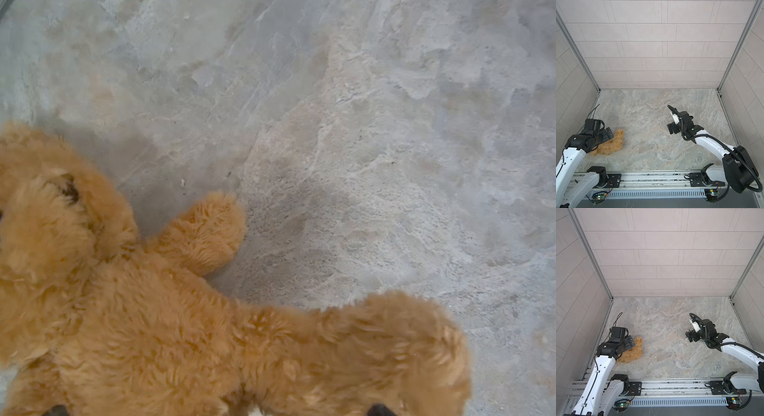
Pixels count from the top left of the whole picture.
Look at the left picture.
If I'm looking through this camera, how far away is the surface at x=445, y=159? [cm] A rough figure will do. Approximately 30 cm.
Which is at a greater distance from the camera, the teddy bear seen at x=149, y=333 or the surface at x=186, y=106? The surface at x=186, y=106 is deeper.
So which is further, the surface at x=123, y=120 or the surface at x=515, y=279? The more distant is the surface at x=515, y=279.
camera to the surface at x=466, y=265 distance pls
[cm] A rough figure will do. The surface at x=466, y=265 sits about 29 cm away.
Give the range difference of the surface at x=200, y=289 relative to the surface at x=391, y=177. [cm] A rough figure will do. Roughly -13 cm.
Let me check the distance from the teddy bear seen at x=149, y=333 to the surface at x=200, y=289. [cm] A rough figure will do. roughly 3 cm
